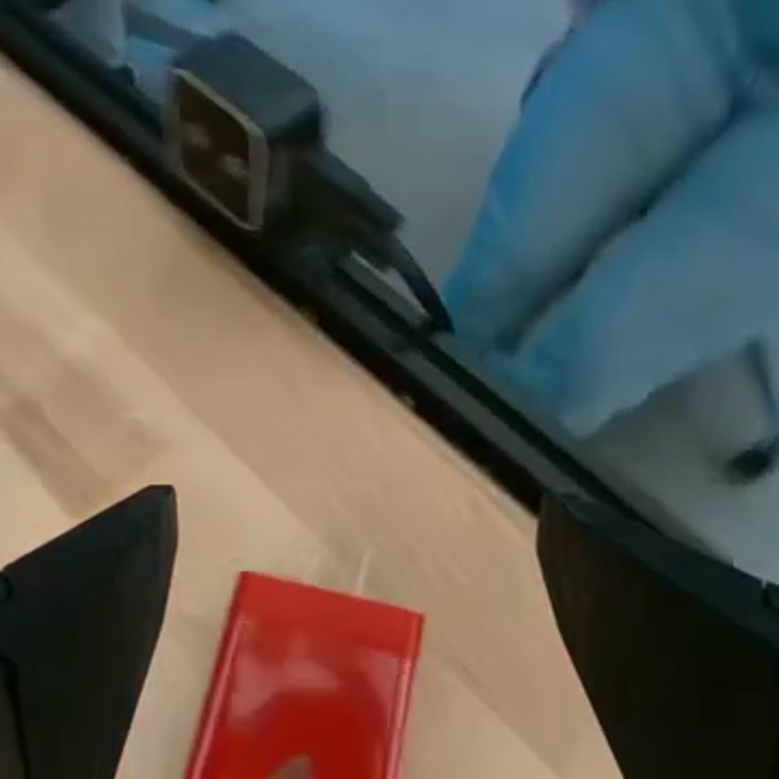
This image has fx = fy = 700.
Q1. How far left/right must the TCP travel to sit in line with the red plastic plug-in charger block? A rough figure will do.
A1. 7 millimeters left.

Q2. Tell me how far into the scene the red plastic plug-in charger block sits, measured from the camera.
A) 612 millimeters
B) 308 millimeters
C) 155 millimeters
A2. C

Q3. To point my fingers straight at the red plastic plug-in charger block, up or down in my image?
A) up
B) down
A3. B

